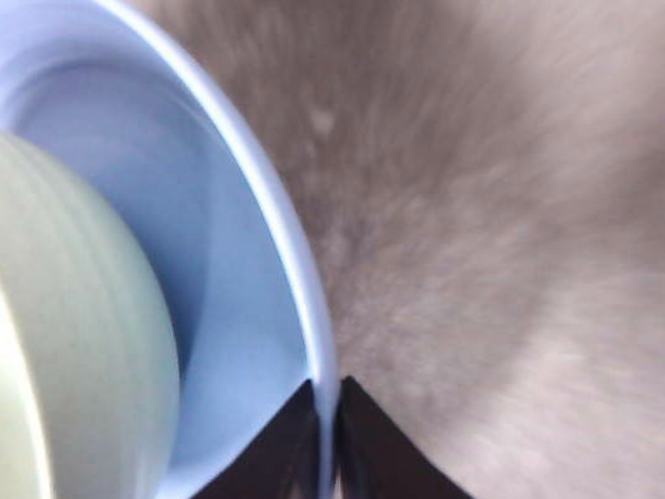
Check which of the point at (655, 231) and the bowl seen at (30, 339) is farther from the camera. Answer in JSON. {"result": "point at (655, 231)"}
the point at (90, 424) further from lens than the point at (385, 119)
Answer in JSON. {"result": false}
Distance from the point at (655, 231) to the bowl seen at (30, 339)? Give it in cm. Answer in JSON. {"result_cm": 15.0}
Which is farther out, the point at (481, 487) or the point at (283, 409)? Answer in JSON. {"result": "point at (481, 487)"}
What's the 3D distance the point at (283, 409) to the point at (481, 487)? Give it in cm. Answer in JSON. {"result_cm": 9.6}
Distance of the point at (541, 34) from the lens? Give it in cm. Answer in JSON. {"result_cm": 16.4}
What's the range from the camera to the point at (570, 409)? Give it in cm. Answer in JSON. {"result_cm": 16.0}
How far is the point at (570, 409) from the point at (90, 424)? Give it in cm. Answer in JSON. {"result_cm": 12.6}
